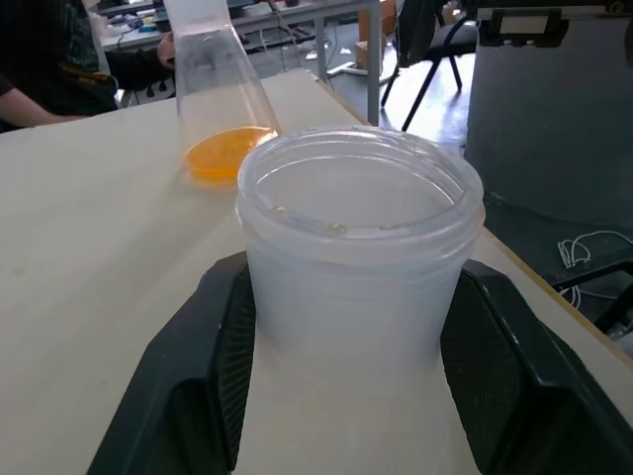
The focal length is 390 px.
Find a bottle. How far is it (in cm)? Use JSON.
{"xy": [223, 133], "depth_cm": 30.9}
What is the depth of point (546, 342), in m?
0.062
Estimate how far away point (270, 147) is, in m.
0.095
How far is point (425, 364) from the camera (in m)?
0.089
